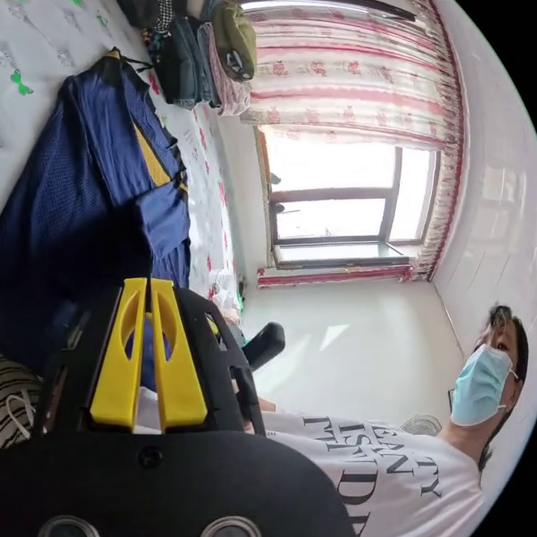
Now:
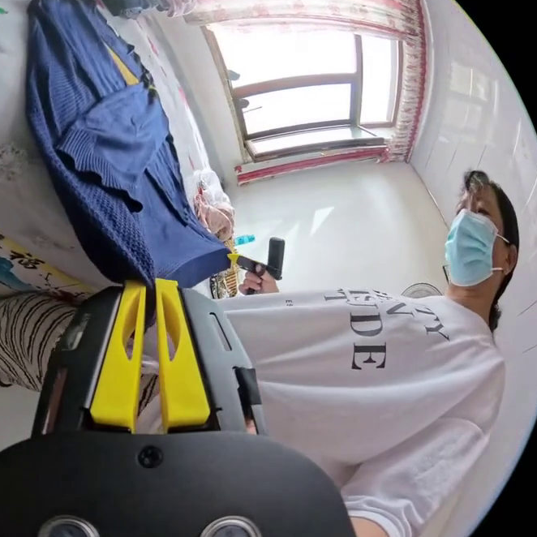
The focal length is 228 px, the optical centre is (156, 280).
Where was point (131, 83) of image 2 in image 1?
[159, 183]
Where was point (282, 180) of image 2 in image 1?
[302, 290]
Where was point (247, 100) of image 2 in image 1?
[284, 205]
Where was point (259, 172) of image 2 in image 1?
[280, 279]
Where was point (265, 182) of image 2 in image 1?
[285, 289]
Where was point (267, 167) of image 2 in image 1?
[289, 275]
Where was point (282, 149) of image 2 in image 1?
[308, 260]
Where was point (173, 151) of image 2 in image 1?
[188, 255]
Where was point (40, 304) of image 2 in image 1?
[8, 371]
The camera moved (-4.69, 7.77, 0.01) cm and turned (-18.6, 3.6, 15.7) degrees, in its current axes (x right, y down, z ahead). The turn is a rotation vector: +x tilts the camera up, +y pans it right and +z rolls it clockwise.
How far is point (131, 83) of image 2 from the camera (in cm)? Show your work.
Same point in image 1: (159, 183)
Lens distortion: too large to triangulate
Depth ≈ 38.8 cm
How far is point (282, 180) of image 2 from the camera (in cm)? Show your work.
Same point in image 1: (302, 290)
Lens distortion: too large to triangulate
Depth ≈ 201.3 cm
